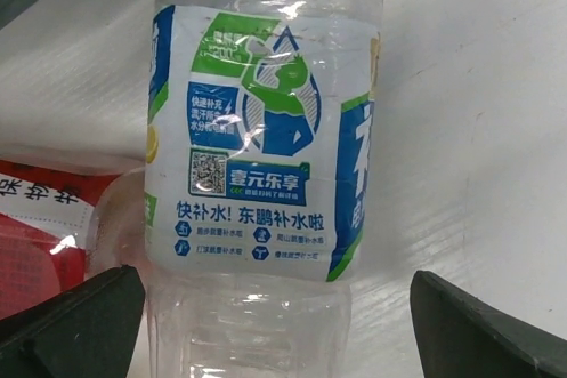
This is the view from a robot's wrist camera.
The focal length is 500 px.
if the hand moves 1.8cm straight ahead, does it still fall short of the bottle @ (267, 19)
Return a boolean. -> True
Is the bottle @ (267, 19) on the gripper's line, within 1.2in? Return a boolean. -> False
